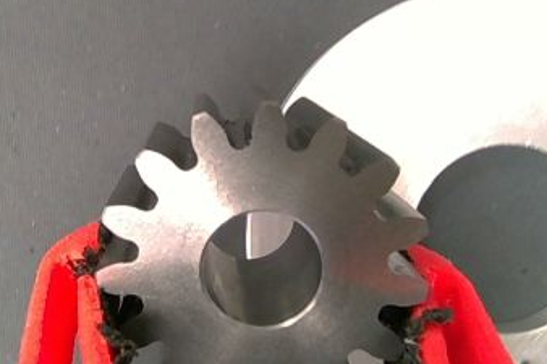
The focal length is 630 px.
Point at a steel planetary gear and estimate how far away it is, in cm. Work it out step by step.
Position in the image: (274, 321)
Opposite edges: (112, 263), (403, 258)
Span in the image = √((403 − 112)² + (263 − 258)²) = 291 px
Actual span ≈ 3.7 cm
Depth = focal length × actual span ÷ span in the image = 630 × 3.7 ÷ 291 = 8.0 cm
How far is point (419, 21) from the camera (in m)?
0.165
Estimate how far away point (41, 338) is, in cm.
7.1
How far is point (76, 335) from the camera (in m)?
0.082
